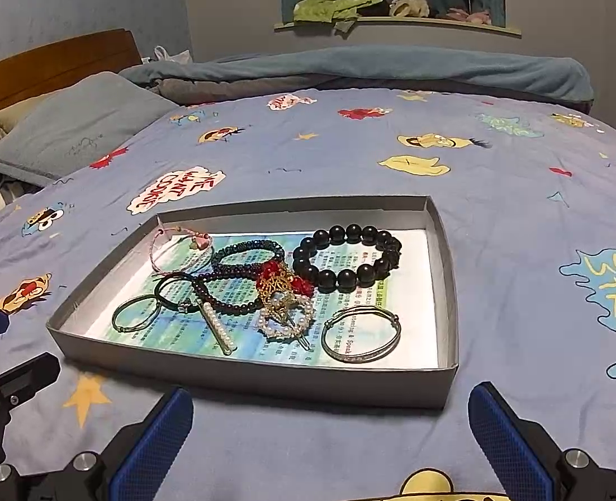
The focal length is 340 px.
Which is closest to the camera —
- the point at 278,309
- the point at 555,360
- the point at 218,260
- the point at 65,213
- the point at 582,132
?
the point at 555,360

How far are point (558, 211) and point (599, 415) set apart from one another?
255mm

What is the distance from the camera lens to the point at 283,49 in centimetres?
209.4

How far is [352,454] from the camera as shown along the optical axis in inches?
5.59

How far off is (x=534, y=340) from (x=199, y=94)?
1341 mm

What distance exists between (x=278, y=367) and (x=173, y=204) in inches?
14.63

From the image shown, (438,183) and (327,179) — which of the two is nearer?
(438,183)

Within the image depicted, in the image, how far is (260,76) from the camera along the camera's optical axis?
114.2 cm

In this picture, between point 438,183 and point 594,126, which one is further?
point 594,126

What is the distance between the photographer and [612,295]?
0.632 ft

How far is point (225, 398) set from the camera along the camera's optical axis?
18.0 cm

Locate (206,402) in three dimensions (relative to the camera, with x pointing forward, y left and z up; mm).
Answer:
(180, 60, -87)

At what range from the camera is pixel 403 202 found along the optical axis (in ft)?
0.973

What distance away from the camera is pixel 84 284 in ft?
0.869

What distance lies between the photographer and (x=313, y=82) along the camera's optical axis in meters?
1.119

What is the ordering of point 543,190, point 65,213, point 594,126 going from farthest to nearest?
point 594,126 > point 65,213 > point 543,190

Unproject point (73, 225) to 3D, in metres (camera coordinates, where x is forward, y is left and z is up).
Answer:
(0.475, 0.389, 0.054)

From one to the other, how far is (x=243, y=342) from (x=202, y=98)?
123.3 centimetres

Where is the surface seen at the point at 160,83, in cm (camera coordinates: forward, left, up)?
(122.9, 61.8, 71.4)

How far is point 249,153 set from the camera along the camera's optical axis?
59.7 centimetres

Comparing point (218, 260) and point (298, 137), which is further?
point (298, 137)

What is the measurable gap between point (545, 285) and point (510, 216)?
0.112 metres

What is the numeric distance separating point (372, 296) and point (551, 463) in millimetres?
185
